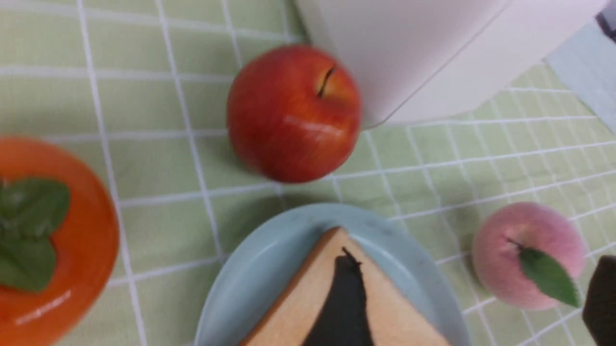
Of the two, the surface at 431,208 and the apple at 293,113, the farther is the surface at 431,208.
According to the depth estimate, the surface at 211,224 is 26.5 centimetres from the camera.
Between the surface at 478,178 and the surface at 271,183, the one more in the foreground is the surface at 271,183.
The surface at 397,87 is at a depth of 26.1 centimetres.
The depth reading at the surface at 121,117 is 26.2 centimetres.
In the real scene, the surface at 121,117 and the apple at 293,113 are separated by 11.2 centimetres, point to point.
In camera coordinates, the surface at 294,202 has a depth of 30.2 centimetres.
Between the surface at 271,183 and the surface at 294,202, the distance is 2.1 centimetres.
